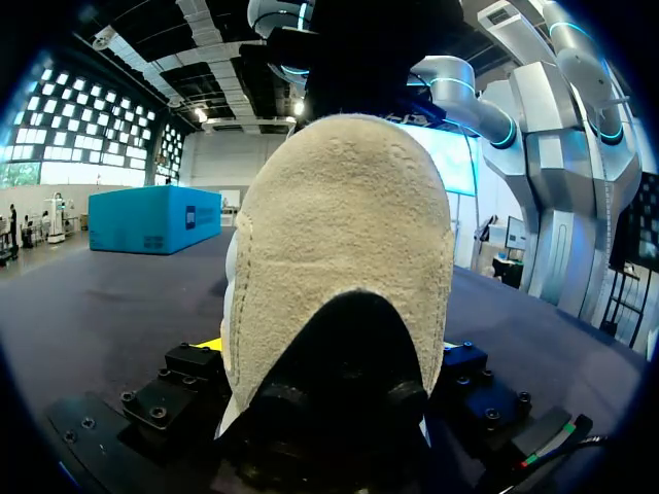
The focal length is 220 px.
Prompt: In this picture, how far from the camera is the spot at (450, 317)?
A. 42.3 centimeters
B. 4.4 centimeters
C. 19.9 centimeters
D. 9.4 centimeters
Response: C. 19.9 centimeters

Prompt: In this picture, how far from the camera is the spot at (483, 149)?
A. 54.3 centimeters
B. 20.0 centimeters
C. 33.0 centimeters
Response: A. 54.3 centimeters

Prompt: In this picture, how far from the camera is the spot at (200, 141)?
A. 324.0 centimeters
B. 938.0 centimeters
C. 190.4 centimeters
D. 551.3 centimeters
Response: D. 551.3 centimeters

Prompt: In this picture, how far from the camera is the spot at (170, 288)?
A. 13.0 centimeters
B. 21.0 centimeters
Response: B. 21.0 centimeters

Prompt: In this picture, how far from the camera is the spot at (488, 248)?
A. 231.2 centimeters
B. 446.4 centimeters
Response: A. 231.2 centimeters

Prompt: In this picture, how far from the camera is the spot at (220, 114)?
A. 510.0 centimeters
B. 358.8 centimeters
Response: A. 510.0 centimeters

